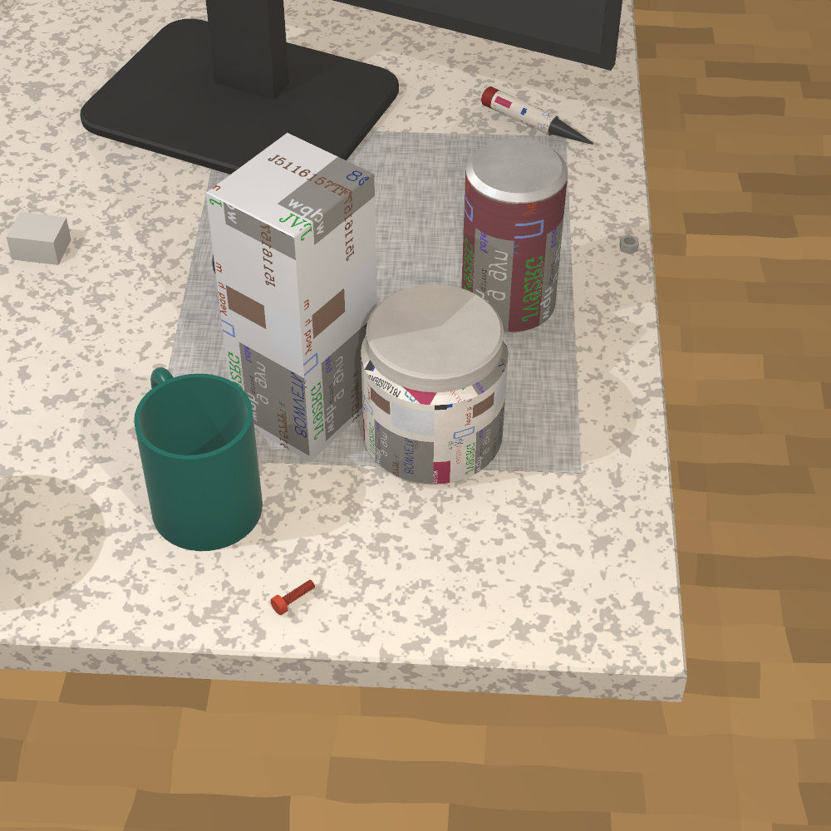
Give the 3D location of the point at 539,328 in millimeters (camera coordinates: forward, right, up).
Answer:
(1049, 86, 60)

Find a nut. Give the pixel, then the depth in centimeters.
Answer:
(629, 241), 111.0 centimeters

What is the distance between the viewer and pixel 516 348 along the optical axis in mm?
1036

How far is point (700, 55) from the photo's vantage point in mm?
2474

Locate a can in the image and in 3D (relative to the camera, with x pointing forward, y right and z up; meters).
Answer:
(514, 229), at (0.974, 0.064, 0.119)

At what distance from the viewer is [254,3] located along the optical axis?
1158mm

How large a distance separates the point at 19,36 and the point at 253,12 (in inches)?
9.91

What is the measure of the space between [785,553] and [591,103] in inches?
29.00

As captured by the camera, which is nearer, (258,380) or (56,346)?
(258,380)

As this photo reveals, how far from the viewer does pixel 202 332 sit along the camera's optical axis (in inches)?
41.15

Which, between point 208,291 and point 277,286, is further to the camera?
point 208,291

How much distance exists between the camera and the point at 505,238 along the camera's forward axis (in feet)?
3.22

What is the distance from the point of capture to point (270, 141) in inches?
46.40

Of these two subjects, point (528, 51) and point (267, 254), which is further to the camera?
point (528, 51)

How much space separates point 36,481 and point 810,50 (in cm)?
188.3

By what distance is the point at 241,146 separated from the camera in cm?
117.4

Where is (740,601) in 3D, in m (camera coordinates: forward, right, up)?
(1.721, 0.369, -0.211)

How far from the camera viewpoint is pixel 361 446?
97.3 centimetres

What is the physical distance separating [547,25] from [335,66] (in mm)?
256
